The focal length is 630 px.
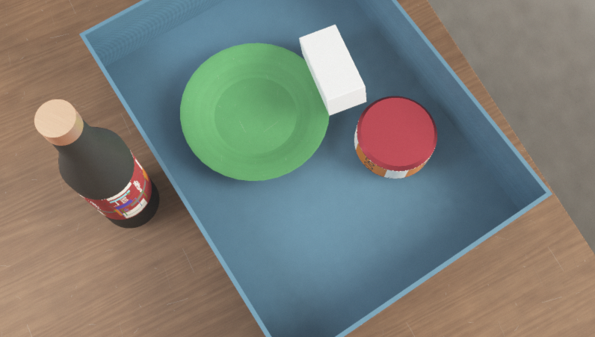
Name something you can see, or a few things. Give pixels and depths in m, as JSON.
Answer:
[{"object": "block", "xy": [333, 69], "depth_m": 0.660}, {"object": "can", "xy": [395, 137], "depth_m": 0.662}, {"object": "bottle", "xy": [99, 166], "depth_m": 0.515}, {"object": "plate", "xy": [253, 112], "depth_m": 0.702}]

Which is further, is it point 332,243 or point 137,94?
point 137,94

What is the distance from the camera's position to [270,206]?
67.3cm

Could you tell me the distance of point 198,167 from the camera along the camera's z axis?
68.6cm

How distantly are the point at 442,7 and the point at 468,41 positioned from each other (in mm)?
101

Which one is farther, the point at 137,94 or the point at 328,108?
the point at 137,94

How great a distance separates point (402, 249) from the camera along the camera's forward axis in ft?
2.167

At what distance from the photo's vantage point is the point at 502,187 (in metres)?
0.681

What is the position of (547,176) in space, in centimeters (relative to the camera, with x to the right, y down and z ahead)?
(50.9, 1.7, 129.1)

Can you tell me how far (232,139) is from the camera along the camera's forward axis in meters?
0.692

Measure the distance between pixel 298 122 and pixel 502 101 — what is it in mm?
763

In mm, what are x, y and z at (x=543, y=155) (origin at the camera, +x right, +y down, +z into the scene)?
(492, -25, 1270)

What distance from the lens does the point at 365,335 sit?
63.6 centimetres

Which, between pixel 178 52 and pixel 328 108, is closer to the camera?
pixel 328 108

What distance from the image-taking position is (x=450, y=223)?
66.9 centimetres

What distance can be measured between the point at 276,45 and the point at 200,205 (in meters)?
0.207

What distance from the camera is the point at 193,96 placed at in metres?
0.694

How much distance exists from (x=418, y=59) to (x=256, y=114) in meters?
0.188
